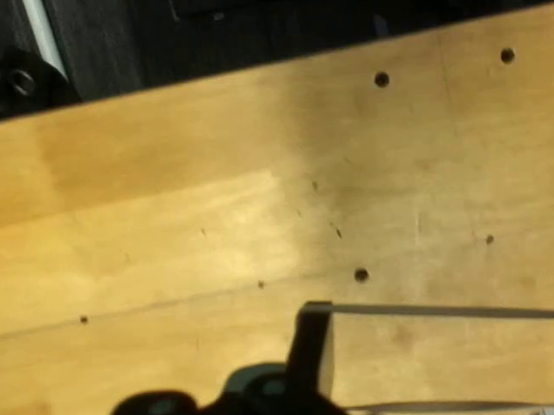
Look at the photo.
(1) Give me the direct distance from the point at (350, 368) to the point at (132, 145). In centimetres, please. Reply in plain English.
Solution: Just about 21.6 cm.
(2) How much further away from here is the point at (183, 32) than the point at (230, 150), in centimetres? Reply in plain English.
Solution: By about 84.7 cm.
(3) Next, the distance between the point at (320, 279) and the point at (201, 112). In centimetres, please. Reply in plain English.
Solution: Around 13.8 cm, point to point.
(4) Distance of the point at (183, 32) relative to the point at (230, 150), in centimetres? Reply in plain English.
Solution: Around 91.0 cm.
